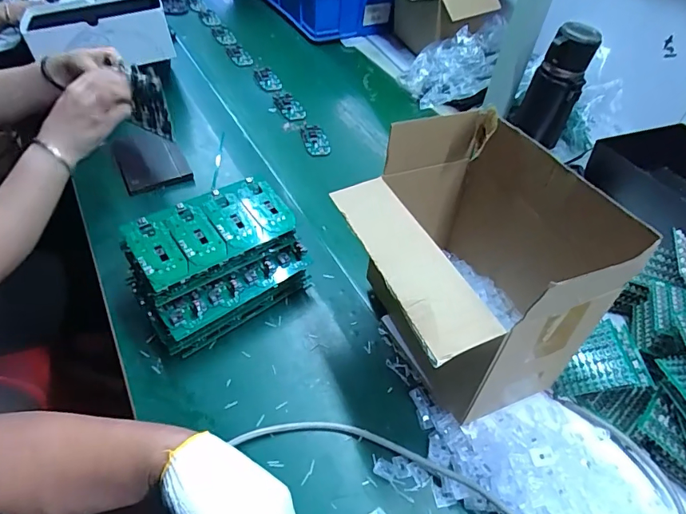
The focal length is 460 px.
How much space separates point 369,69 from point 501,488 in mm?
924

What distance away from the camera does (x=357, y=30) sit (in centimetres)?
118.4

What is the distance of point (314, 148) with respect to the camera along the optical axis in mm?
819

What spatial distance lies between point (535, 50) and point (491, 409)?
0.619 m

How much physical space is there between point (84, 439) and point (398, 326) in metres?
0.341

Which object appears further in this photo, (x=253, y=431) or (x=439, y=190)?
(x=439, y=190)

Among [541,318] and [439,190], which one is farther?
[439,190]

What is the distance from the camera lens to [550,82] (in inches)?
29.61

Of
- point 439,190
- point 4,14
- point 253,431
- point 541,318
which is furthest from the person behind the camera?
point 4,14

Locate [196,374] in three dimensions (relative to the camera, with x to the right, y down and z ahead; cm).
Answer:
(-16.7, 13.5, 52.1)

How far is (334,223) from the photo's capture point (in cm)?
68.1

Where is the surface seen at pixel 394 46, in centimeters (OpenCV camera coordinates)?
(13.7, -56.3, 121.8)

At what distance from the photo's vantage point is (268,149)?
858mm

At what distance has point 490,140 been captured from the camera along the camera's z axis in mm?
479

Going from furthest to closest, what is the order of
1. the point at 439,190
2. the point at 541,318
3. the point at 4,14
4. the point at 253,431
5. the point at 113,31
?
the point at 4,14 > the point at 113,31 > the point at 439,190 > the point at 253,431 > the point at 541,318

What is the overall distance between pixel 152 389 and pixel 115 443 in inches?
5.08

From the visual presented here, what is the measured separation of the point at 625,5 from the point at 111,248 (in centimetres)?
91.6

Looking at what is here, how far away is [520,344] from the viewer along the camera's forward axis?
38.5 centimetres

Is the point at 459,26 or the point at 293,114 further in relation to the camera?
the point at 459,26

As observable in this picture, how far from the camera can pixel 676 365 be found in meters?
0.471

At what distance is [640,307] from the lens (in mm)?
561

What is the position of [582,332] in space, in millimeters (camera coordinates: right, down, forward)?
(224, 71, 426)

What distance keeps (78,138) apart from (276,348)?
35.9 cm
